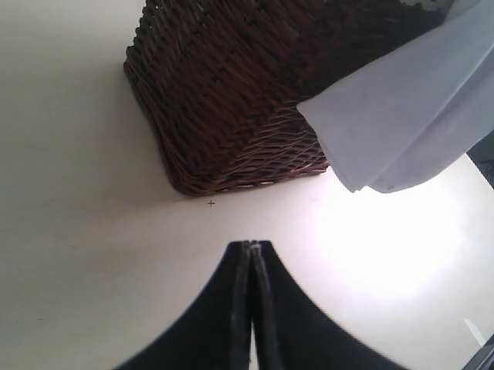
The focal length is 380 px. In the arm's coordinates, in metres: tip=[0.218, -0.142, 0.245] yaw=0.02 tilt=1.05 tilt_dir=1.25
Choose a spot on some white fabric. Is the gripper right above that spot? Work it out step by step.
White fabric: at (397, 121)
Spot straight below the gripper: (81, 368)
Gap right in the image ≈ 0.142 m
Gap up in the image ≈ 0.144 m
Image right, in the arm's axes = (cos(yaw), sin(yaw)) = (cos(0.02), sin(0.02)) = (1.000, 0.020)
Image up, in the arm's axes = (-sin(yaw), cos(yaw)) = (-0.020, 1.000)
Move = gap right * image right + gap up * image up = 0.142 * (1.000, 0.020) + 0.144 * (-0.020, 1.000) = (0.139, 0.147) m
Goal = tip + move = (0.218, -0.142) + (0.139, 0.147) = (0.357, 0.005) m
Length of the move = sqrt(0.139^2 + 0.147^2) = 0.202 m
Lined up (within 0.02 m)? 0.202 >= 0.02, so no
